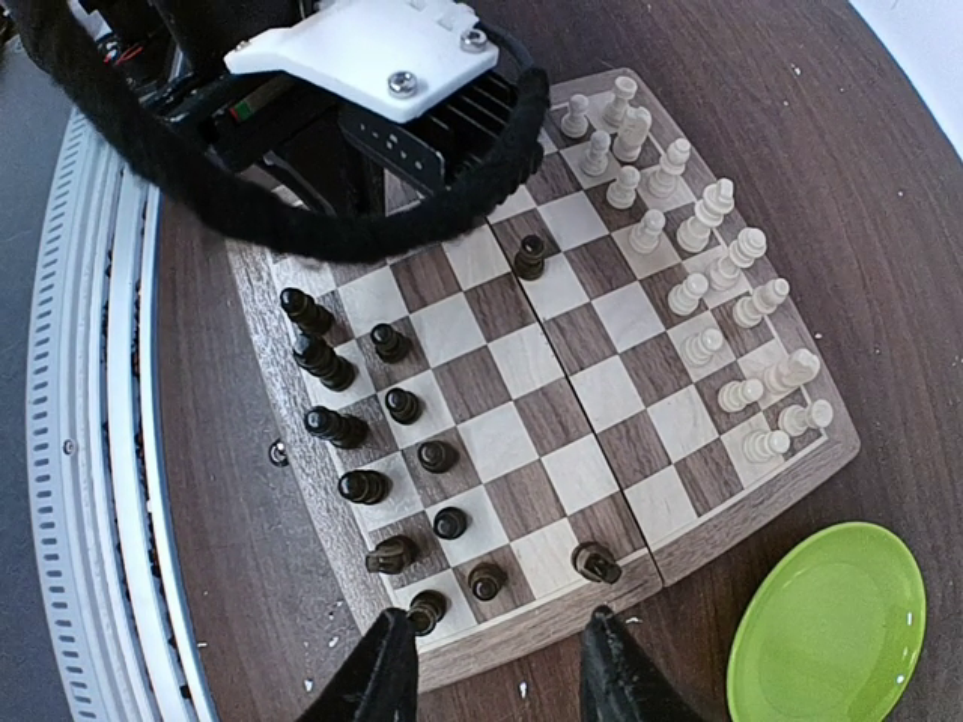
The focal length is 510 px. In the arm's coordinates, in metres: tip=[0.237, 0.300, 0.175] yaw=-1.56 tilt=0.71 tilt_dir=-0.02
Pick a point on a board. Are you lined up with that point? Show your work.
Board: at (587, 435)
Going straight down, the gripper lands at: (490, 565)
Error right in the image: about 0.048 m
Error up in the image: about 0.059 m
Image right, in the arm's axes = (cos(yaw), sin(yaw)) = (cos(-1.56), sin(-1.56)) = (0.011, -1.000)
Image up, in the arm's axes = (-sin(yaw), cos(yaw)) = (1.000, 0.011)
Move = error right * image right + error up * image up = 0.048 * (0.011, -1.000) + 0.059 * (1.000, 0.011) = (0.060, -0.047) m
New position = tip + move = (0.237, 0.300) + (0.060, -0.047) = (0.297, 0.253) m
Length of the move = sqrt(0.060^2 + (-0.047)^2) = 0.076 m
Lined up (within 0.02 m)? 0.076 >= 0.02, so no
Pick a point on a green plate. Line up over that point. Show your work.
Green plate: at (828, 643)
Going straight down, the gripper lands at: (490, 565)
Error right in the image: about 0.200 m
Error up in the image: about -0.073 m
Image right, in the arm's axes = (cos(yaw), sin(yaw)) = (cos(-1.56), sin(-1.56)) = (0.011, -1.000)
Image up, in the arm's axes = (-sin(yaw), cos(yaw)) = (1.000, 0.011)
Move = error right * image right + error up * image up = 0.200 * (0.011, -1.000) + (-0.073) * (1.000, 0.011) = (-0.071, -0.201) m
New position = tip + move = (0.237, 0.300) + (-0.071, -0.201) = (0.166, 0.099) m
Length of the move = sqrt((-0.071)^2 + (-0.201)^2) = 0.213 m
Lined up before the move (within 0.02 m)? 0.213 >= 0.02, so no
